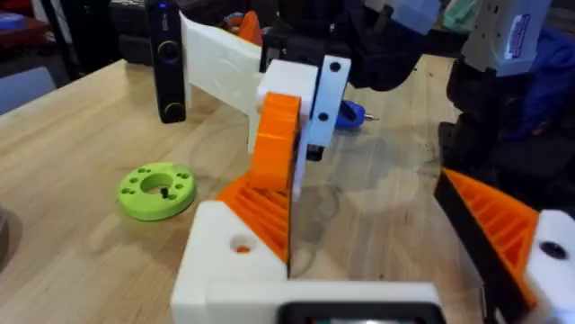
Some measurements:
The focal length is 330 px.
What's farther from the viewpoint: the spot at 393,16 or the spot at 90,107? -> The spot at 90,107.
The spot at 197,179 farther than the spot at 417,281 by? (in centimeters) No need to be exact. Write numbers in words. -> Eleven centimetres.
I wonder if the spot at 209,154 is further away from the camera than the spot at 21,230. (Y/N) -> Y.
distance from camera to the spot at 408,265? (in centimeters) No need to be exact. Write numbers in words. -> Thirty-four centimetres.
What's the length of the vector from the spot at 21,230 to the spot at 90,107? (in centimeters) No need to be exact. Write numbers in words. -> Twenty-nine centimetres.
